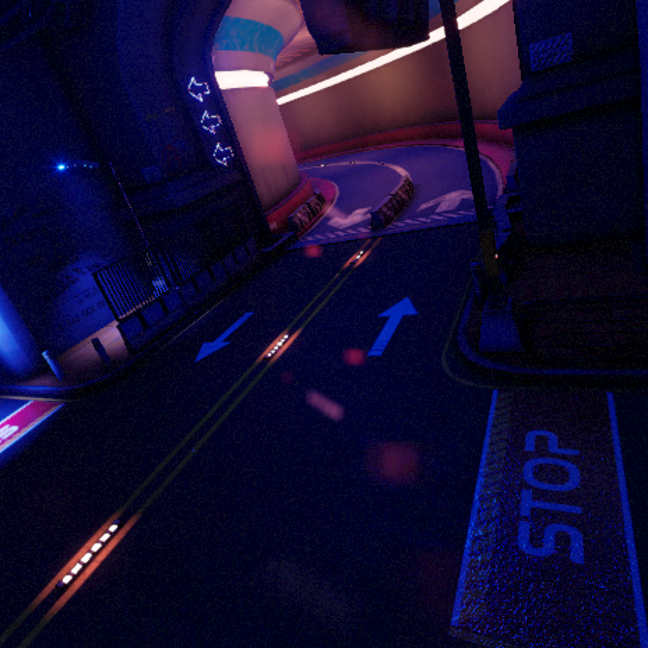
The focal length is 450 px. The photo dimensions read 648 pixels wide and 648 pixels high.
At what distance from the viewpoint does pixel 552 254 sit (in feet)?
38.9

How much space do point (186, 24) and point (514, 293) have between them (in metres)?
16.0

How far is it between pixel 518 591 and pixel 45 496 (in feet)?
29.8

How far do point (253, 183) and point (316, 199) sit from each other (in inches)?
216

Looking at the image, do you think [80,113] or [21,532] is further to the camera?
[80,113]

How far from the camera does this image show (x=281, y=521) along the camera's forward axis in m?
7.10

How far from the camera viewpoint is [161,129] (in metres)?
17.3

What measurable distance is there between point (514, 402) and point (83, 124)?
1885 cm

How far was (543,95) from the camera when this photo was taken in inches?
412

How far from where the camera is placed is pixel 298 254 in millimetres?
19919

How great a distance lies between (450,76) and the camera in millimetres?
34898

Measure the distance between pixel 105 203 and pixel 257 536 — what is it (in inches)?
641

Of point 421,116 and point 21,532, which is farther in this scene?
point 421,116

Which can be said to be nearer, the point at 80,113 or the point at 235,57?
the point at 80,113

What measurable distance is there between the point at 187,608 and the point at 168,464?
3.36 m

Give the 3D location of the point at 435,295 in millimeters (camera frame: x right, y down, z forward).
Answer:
(3080, -830, 12291)

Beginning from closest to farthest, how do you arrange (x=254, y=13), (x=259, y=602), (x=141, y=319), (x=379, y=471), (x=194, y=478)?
(x=259, y=602) → (x=379, y=471) → (x=194, y=478) → (x=141, y=319) → (x=254, y=13)

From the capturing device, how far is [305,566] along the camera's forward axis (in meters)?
6.31

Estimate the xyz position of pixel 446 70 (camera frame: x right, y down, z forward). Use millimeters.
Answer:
(10035, -20863, 35204)

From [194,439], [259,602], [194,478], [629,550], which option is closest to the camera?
[629,550]

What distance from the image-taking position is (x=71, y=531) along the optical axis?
8383 millimetres

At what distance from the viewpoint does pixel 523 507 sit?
6047mm

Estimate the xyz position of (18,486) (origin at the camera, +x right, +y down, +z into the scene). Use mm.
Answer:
(-6707, 3537, 10201)
